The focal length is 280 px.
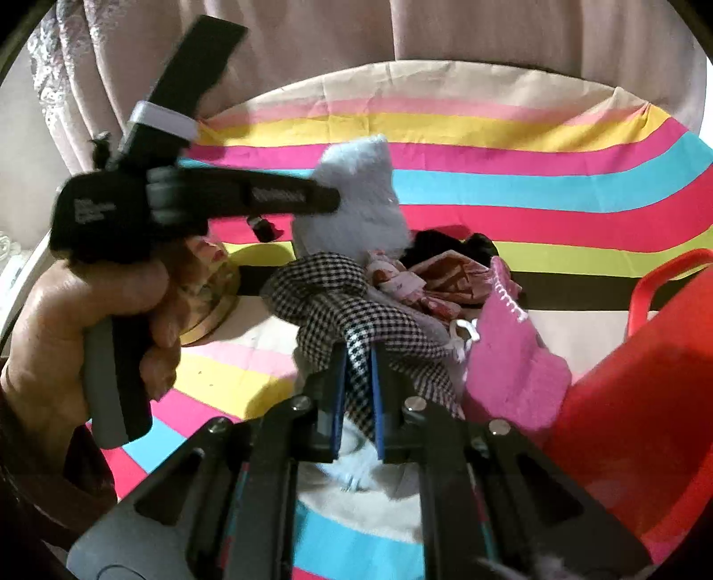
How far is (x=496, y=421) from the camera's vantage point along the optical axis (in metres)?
0.07

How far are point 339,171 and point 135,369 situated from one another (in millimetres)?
166

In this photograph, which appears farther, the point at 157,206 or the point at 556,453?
the point at 556,453

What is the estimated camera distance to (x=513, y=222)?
0.891ft

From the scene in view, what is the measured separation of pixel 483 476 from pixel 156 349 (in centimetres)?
14.0

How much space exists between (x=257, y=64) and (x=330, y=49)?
0.12 metres

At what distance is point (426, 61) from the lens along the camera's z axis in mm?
274

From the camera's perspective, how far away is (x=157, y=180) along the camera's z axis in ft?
0.22

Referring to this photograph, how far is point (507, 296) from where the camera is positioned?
0.461ft

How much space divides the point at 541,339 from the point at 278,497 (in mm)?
208

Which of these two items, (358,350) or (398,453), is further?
(358,350)

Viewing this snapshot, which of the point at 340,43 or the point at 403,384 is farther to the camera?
the point at 340,43

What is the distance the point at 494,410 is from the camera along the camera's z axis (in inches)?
5.00

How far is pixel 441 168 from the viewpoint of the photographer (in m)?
0.34

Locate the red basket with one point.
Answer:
(633, 375)

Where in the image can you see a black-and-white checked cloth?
[339,304]

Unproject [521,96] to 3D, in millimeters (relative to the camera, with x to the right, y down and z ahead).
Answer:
(218, -244, 261)

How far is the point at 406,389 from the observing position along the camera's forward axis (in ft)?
0.30

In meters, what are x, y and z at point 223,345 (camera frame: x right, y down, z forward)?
(-0.137, 0.068, 0.246)
